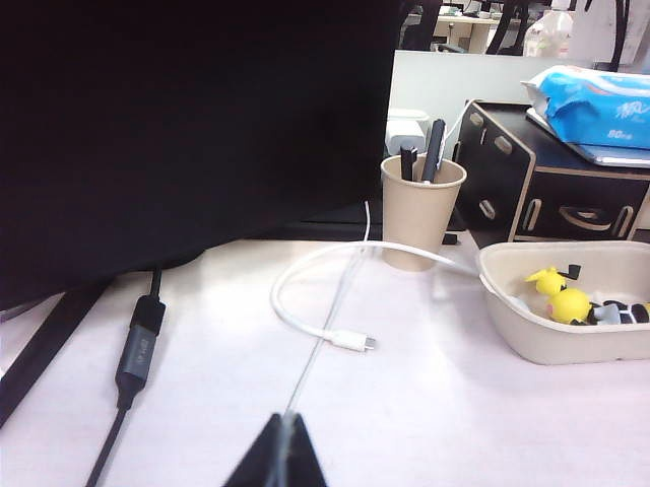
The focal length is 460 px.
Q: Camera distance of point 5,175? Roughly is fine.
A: 25 cm
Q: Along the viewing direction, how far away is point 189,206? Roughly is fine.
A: 33 cm
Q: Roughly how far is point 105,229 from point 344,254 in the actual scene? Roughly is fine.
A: 22 cm
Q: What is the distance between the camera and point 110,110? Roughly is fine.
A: 27 cm
